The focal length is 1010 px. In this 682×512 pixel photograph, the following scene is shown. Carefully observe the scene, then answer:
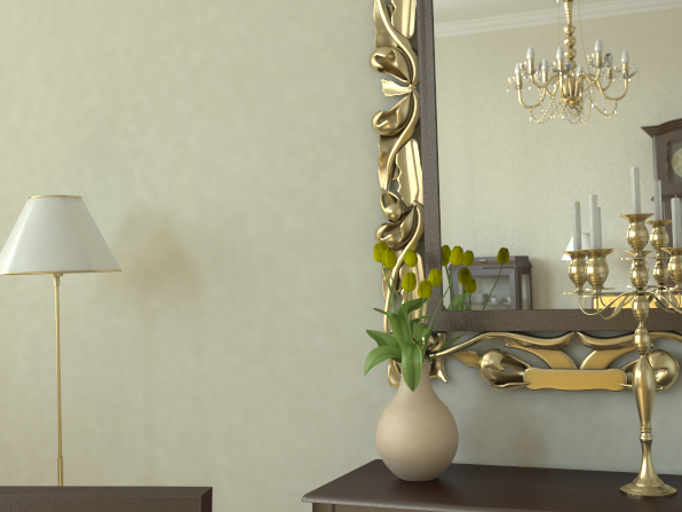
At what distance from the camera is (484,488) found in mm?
2461

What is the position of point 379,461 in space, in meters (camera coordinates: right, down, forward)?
(0.11, 0.57, 2.85)

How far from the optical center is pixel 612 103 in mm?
2631

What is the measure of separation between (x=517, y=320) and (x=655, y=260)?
15.2 inches

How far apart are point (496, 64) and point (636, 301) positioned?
781 mm

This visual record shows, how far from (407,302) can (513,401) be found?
0.44m

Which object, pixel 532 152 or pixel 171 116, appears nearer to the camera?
pixel 532 152

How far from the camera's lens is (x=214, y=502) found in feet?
10.4

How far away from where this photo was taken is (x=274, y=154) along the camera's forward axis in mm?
3080

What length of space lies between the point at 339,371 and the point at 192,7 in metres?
1.24

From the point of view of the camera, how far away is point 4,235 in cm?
350

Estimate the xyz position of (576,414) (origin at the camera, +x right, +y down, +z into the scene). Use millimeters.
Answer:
(626, 420, 2720)

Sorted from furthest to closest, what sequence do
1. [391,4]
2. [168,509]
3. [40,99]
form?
[40,99]
[391,4]
[168,509]

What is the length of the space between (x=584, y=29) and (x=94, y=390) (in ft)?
6.26

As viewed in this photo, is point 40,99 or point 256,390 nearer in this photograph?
point 256,390

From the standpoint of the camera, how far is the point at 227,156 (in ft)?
10.3

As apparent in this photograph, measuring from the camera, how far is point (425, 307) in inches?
112

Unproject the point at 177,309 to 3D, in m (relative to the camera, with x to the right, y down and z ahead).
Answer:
(-0.52, 0.17, 3.21)

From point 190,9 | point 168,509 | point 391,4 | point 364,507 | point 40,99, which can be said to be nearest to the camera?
point 168,509

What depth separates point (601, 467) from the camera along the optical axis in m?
2.69

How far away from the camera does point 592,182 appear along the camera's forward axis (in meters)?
2.65

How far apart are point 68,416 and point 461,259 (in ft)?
5.14
